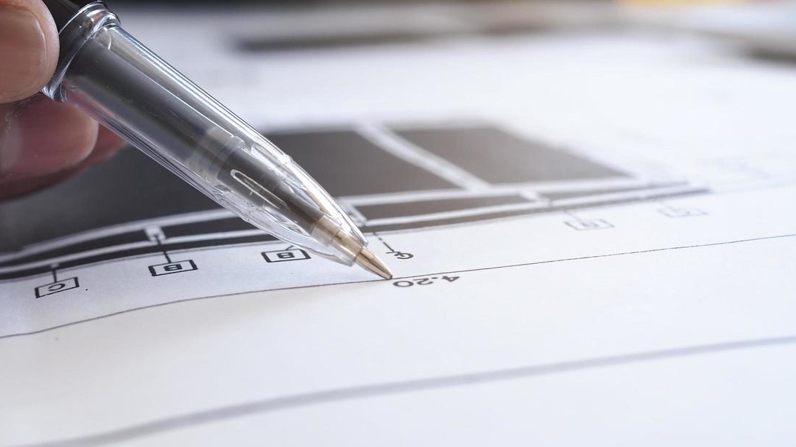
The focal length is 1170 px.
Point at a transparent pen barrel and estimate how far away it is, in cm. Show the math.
Position in the image: (202, 142)
Edges: (78, 52), (357, 251)
Span in the image = sqrt((357 - 78)^2 + (251 - 52)^2) = 343 px
Real span: about 3.8 cm
Depth = focal length * real span / span in the image = 1170 * 3.8 / 343 = 13.0 cm
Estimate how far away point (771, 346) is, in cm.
10.9
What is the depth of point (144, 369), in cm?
10.8
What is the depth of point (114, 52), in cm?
13.2
